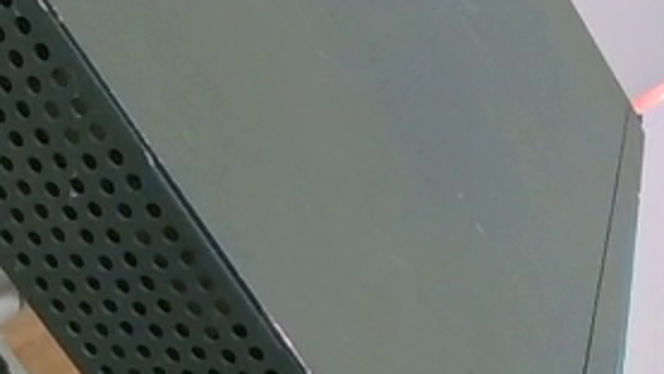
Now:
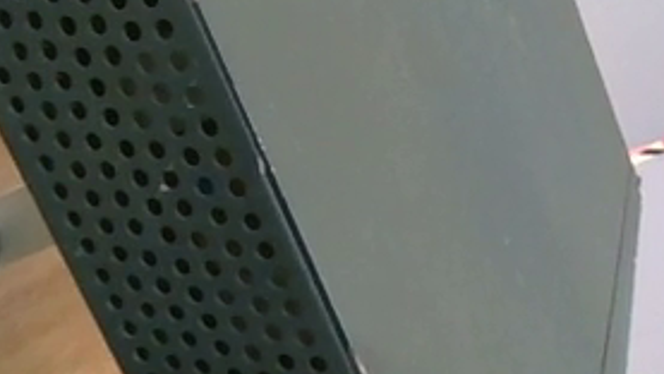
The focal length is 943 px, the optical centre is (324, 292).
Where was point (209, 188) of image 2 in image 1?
[111, 186]
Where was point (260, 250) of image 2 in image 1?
[166, 235]
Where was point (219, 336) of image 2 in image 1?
[151, 321]
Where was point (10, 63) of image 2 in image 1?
out of view
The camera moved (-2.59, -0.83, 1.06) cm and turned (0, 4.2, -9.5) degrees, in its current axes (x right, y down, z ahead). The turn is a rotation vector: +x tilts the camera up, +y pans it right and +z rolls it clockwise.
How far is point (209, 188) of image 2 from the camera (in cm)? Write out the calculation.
In image 1: (111, 186)
Lens distortion: small
Without the rotation = (111, 186) rotated by (0, -4.2, 9.5) degrees = (58, 144)
Parallax in x = 58 - 209 = -151 px
Pixels from centre = 58 - 324 = -266 px
Depth = (focal length * move right - pixels from centre * move ahead) / parallax = (943 * (-2.59) - (-266) * 1.06) / (-151) = (-2442.37 - (-281.96)) / (-151) = -2160.41 / (-151) = 14.3 cm
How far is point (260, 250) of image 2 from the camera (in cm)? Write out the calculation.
In image 1: (166, 235)
Lens distortion: small
Without the rotation = (166, 235) rotated by (0, -4.2, 9.5) degrees = (106, 203)
Parallax in x = 106 - 260 = -154 px
Pixels from centre = 106 - 324 = -218 px
Depth = (focal length * move right - pixels from centre * move ahead) / parallax = (943 * (-2.59) - (-218) * 1.06) / (-154) = (-2442.37 - (-231.08)) / (-154) = -2211.29 / (-154) = 14.4 cm
